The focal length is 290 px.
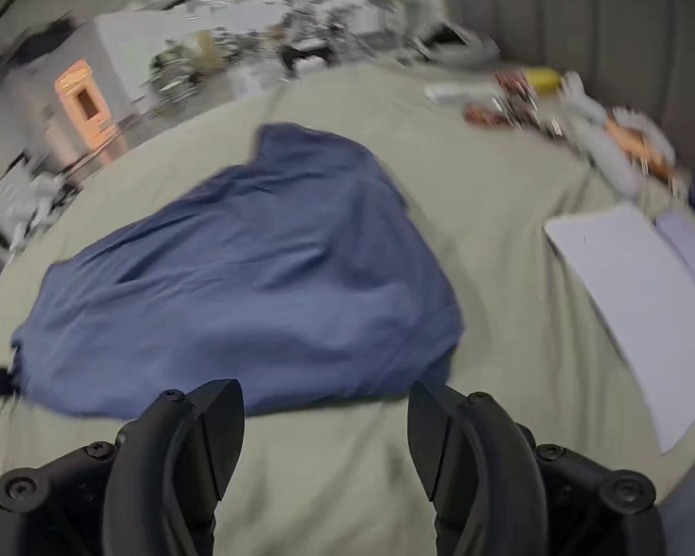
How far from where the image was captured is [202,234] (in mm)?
304

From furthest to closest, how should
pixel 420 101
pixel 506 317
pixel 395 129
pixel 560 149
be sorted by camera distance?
pixel 420 101
pixel 395 129
pixel 560 149
pixel 506 317

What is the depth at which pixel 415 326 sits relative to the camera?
191 millimetres

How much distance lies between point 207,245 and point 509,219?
1.002 feet

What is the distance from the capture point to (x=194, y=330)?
0.225 meters

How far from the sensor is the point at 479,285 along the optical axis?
199 mm

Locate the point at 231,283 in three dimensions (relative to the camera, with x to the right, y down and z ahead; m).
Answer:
(-0.105, 0.005, 0.248)

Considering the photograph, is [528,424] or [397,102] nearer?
[528,424]

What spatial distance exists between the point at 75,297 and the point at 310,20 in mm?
4297

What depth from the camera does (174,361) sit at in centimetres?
21.0

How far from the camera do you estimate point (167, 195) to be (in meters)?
0.413

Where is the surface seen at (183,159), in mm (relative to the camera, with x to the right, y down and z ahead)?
(-340, -246, 502)

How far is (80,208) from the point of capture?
0.594 meters

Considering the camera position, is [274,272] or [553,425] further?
[274,272]

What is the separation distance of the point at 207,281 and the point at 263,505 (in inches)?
7.89

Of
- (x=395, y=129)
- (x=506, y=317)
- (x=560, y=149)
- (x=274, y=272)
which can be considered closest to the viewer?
(x=506, y=317)

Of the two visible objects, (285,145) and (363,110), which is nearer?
(285,145)

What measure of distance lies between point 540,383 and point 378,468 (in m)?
0.109

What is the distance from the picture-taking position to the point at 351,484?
0.139 meters

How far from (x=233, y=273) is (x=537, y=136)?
40.2 cm

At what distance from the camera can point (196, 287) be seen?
253mm

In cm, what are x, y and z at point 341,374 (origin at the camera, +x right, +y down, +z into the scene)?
(-0.3, 6.2, 17.9)

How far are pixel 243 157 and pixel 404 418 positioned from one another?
0.430 meters
